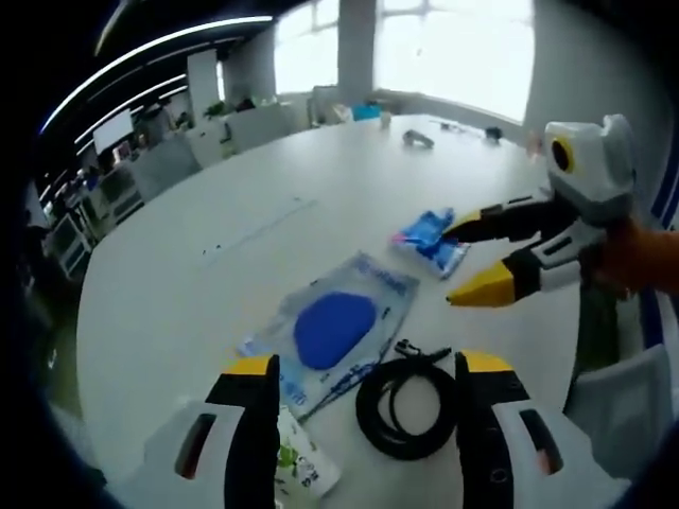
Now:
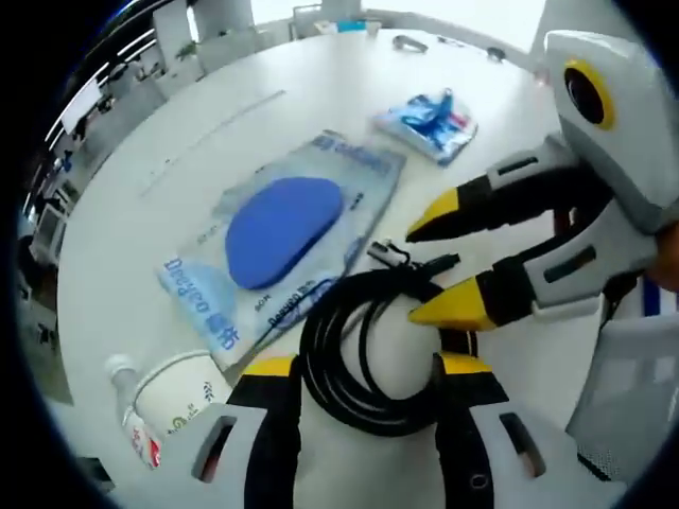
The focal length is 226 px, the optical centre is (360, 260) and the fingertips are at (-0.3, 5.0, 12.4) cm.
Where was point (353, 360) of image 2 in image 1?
[386, 413]
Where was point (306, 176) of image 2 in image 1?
[350, 293]
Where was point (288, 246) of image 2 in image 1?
[341, 342]
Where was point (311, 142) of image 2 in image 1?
[351, 264]
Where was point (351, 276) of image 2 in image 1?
[384, 363]
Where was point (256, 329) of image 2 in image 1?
[321, 393]
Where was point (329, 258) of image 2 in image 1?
[369, 350]
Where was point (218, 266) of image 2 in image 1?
[288, 351]
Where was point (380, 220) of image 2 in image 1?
[401, 326]
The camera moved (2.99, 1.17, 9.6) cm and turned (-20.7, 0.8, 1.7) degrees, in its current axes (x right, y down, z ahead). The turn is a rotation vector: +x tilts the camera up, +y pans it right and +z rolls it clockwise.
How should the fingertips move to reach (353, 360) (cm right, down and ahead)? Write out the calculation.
Match in image 1: (386, 413)
Lens distortion: too large to triangulate
Estimated depth ≈ 13.6 cm
Right of the camera ≈ -0.4 cm
Down from the camera ≈ 6.4 cm
Offset = (right, down, depth) - fingertips = (-0.4, 6.4, 13.6) - (-0.3, 5.0, 12.4) = (-0.1, 1.4, 1.2) cm
Would the fingertips close on that exact spot? maybe
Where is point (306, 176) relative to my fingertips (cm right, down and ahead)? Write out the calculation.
Match in image 1: (350, 293)
Lens distortion: too large to triangulate
Estimated depth ≈ 18.9 cm
Right of the camera ≈ -4.9 cm
Down from the camera ≈ -7.6 cm
Offset = (right, down, depth) - fingertips = (-4.9, -7.6, 18.9) - (-0.3, 5.0, 12.4) = (-4.6, -12.6, 6.5) cm
Would the fingertips close on that exact spot? no
